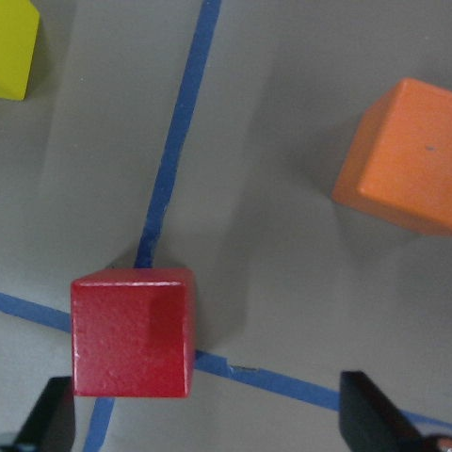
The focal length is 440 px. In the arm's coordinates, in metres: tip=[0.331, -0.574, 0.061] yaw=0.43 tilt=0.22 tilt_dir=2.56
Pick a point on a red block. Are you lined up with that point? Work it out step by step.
Red block: at (133, 314)
Going straight down, the gripper lands at: (210, 347)
Gap right in the picture ≈ -0.029 m
Gap up in the picture ≈ 0.023 m
Picture right, in the arm's axes = (cos(yaw), sin(yaw)) = (cos(0.43), sin(0.43)) = (0.909, 0.417)
Picture up, in the arm's axes = (-sin(yaw), cos(yaw)) = (-0.417, 0.909)
Move = gap right * picture right + gap up * picture up = -0.029 * (0.909, 0.417) + 0.023 * (-0.417, 0.909) = (-0.036, 0.009) m
Goal = tip + move = (0.331, -0.574) + (-0.036, 0.009) = (0.295, -0.565) m
Distance to move = sqrt((-0.036)^2 + 0.009^2) = 0.037 m
Lined up (within 0.02 m)? 0.037 >= 0.02, so no
